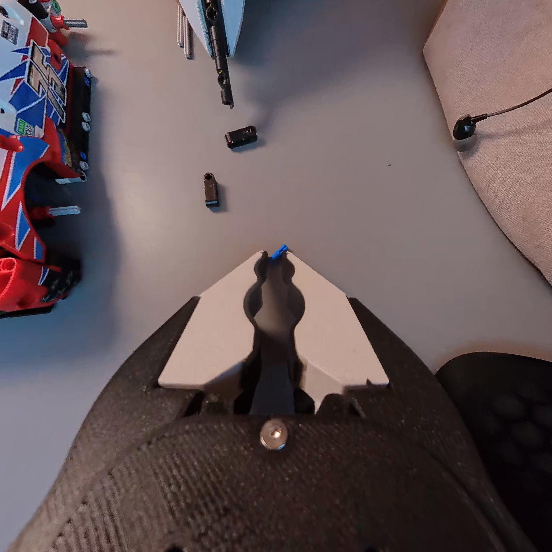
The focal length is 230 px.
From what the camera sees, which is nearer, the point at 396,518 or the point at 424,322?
the point at 396,518

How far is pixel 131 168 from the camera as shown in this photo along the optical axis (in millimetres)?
166

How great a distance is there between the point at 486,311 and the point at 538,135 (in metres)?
0.111

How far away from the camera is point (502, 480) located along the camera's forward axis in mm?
115

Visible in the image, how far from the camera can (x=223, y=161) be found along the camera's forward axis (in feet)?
0.556

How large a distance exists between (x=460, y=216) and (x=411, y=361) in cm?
14.8

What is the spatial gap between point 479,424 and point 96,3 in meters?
0.408

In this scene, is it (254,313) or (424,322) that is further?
(424,322)

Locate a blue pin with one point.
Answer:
(279, 250)

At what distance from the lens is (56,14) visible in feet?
0.568

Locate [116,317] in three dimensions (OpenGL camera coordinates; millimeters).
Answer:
(-100, -26, -145)

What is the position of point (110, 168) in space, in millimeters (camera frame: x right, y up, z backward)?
(-118, 77, -166)

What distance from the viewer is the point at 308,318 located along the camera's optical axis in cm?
8.6

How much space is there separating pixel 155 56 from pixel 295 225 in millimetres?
181

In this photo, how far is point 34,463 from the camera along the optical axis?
12.8cm

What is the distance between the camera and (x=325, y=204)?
0.165 metres

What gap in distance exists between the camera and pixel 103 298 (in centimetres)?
14.7

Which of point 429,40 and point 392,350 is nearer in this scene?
point 392,350
